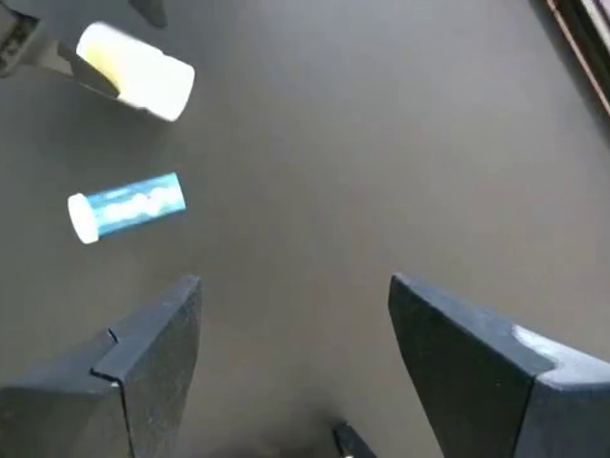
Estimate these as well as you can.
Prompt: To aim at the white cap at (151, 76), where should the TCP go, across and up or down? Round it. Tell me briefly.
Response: That's 0.07 metres to the left and 0.05 metres up.

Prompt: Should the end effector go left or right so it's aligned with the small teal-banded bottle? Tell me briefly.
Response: Left, as far as I can tell.

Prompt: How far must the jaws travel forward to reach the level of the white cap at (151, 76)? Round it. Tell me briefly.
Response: Roughly 0.15 metres.

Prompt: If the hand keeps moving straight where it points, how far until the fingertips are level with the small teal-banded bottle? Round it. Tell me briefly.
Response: Roughly 0.13 metres.

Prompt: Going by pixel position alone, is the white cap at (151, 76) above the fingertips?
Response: Yes.

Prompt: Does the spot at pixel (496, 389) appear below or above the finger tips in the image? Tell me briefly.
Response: In the image, the spot at pixel (496, 389) is below the finger tips.

